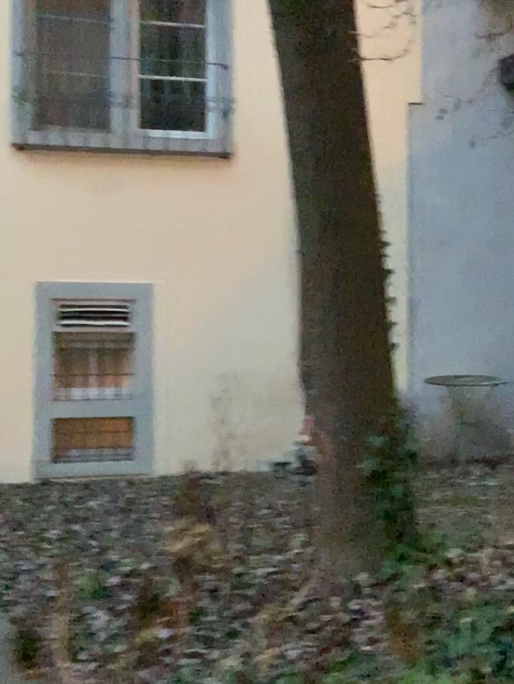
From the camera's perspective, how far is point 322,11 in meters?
3.55

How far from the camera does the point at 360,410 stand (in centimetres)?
368

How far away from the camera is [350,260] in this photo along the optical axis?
3.71 metres

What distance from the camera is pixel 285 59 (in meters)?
3.68

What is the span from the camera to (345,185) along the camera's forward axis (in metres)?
3.68
